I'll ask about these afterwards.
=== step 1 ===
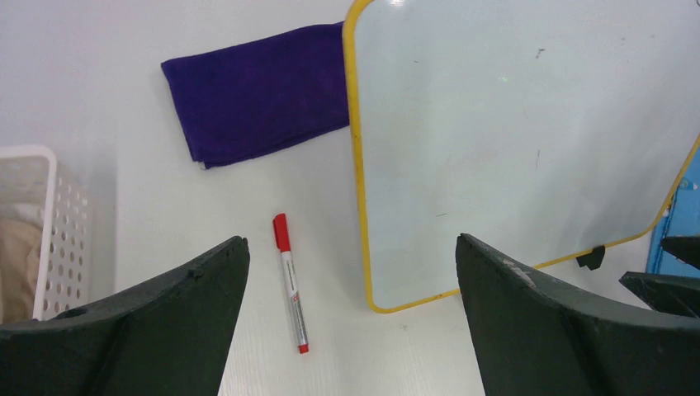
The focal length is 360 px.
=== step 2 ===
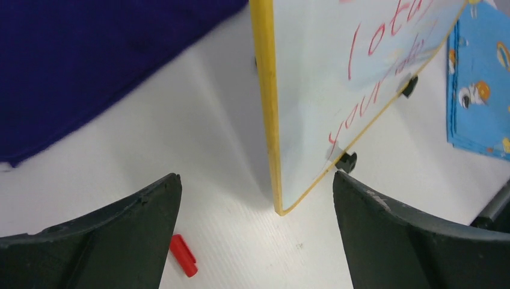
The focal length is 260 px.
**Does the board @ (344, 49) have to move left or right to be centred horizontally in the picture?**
left

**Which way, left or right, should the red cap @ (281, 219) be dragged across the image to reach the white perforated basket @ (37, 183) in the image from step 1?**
left

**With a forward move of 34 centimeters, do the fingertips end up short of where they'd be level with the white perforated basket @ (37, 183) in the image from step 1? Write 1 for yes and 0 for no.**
0

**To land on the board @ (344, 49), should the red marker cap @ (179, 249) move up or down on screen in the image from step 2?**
up

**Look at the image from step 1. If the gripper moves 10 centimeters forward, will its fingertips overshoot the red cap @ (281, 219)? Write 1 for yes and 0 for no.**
0

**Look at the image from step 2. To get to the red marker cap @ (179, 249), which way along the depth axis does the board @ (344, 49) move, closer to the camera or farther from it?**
farther

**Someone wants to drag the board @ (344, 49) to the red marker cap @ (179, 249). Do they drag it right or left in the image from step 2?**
left

